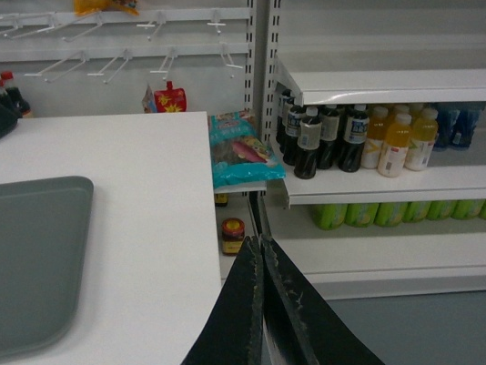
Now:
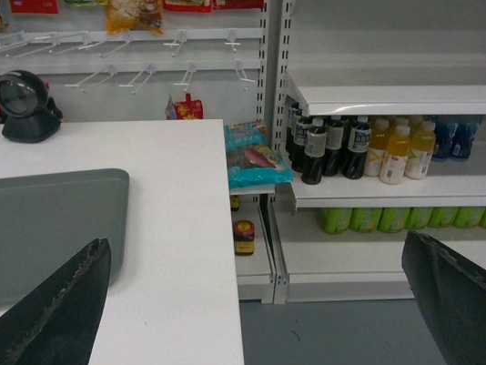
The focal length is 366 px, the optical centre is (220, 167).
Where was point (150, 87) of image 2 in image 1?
[127, 75]
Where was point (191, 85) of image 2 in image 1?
[172, 72]
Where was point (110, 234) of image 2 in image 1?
[64, 262]
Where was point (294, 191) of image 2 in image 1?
[287, 187]
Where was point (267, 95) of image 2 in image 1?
[255, 81]
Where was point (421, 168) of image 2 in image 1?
[422, 159]
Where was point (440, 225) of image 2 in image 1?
[438, 217]
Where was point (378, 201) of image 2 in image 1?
[375, 196]
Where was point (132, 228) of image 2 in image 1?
[94, 254]
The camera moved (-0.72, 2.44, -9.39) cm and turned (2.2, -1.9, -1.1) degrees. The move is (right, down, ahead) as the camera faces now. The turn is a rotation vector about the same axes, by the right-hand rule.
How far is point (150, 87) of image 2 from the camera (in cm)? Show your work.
In image 1: (127, 75)
Lens distortion: small
Without the rotation = (127, 75) rotated by (-2.2, 1.9, 1.1) degrees = (142, 89)
Disparity in x = 142 - 150 = -8 px, too small to triangulate
Estimated depth: about 120.8 cm
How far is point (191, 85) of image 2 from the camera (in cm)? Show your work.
In image 1: (172, 72)
Lens distortion: small
Without the rotation = (172, 72) rotated by (-2.2, 1.9, 1.1) degrees = (186, 86)
Disparity in x = 186 - 191 = -5 px, too small to triangulate
Estimated depth: about 121.2 cm
